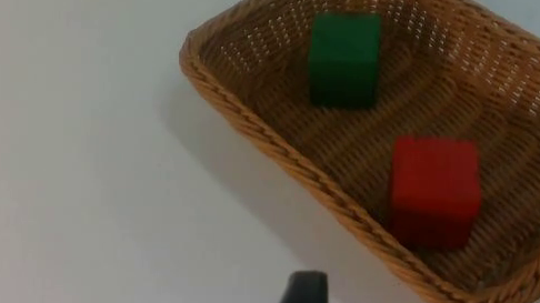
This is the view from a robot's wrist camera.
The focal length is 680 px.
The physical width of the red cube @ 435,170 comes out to 0.052 m.
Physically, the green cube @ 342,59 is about 0.068 m in length.
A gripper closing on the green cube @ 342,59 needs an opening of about 0.048 m.
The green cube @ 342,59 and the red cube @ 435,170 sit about 0.112 m from each other.
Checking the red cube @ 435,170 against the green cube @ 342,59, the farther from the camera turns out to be the green cube.
